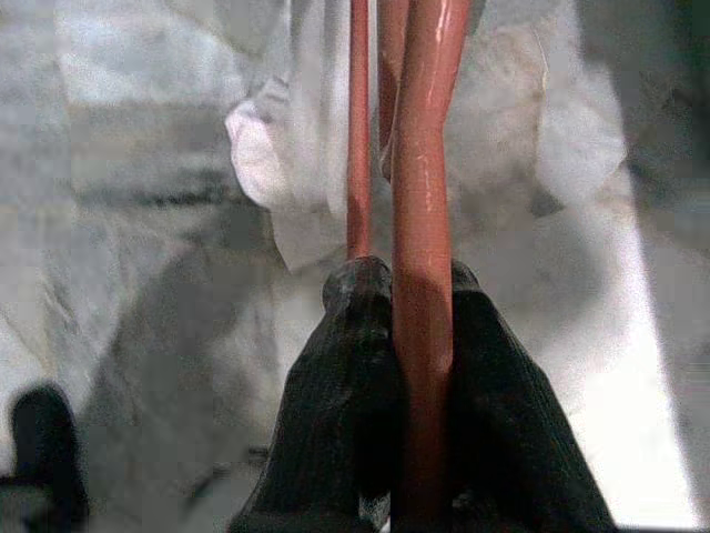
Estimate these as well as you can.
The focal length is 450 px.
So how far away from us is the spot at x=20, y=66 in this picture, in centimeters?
approx. 68.0cm

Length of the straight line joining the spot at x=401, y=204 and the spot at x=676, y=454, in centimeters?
approx. 80.3cm

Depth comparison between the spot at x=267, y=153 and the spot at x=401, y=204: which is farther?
the spot at x=267, y=153

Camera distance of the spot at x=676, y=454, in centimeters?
approx. 65.2cm

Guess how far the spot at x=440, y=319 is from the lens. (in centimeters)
approx. 6.3cm

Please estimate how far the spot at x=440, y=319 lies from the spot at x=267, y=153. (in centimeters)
approx. 63.8cm

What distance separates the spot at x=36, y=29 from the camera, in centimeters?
approx. 69.1cm

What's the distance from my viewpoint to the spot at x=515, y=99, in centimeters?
approx. 71.9cm

